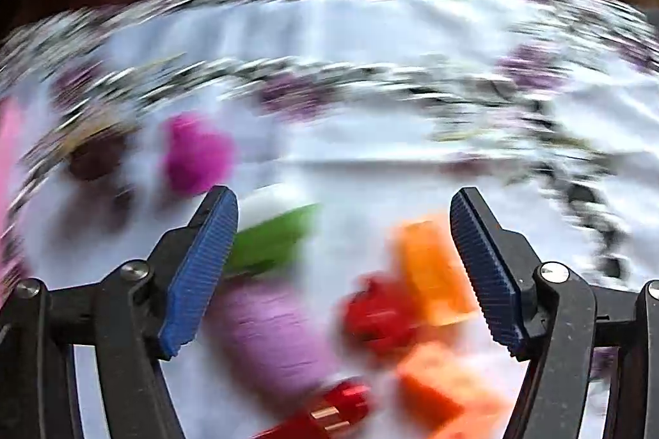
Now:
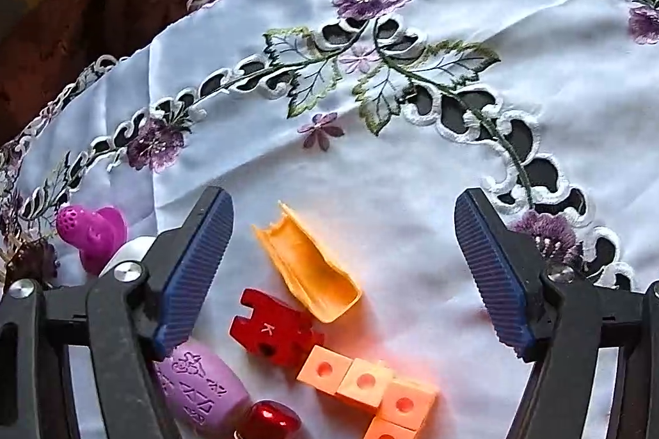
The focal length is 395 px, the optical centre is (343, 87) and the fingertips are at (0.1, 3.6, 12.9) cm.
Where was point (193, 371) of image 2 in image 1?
[287, 332]
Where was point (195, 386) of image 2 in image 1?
[283, 348]
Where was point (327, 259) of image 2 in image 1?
[452, 270]
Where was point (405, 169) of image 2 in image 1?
[523, 223]
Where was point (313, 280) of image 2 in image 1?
[433, 283]
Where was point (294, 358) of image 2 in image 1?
[394, 346]
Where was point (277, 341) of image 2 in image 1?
[382, 327]
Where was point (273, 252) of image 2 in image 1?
[400, 247]
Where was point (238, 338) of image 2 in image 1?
[343, 314]
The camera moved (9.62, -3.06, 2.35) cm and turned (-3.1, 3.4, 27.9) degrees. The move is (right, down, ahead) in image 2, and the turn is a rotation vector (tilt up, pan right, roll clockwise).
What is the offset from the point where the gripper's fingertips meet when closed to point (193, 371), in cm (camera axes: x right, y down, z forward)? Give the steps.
Same point in image 1: (287, 332)
Lens distortion: too large to triangulate
Depth ≈ 15.0 cm
Right of the camera ≈ -7.6 cm
Down from the camera ≈ 14.3 cm
Offset = (right, down, depth) - fingertips = (-7.6, 14.3, 15.0) - (0.1, 3.6, 12.9) = (-7.7, 10.7, 2.1) cm
If I closed now, would that point be between the fingertips? no
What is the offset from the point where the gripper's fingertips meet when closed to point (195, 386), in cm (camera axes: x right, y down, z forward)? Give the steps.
Same point in image 1: (283, 348)
Lens distortion: too large to triangulate
Depth ≈ 14.3 cm
Right of the camera ≈ -7.3 cm
Down from the camera ≈ 14.8 cm
Offset = (right, down, depth) - fingertips = (-7.3, 14.8, 14.3) - (0.1, 3.6, 12.9) = (-7.4, 11.2, 1.4) cm
If I closed now, would that point be between the fingertips? no
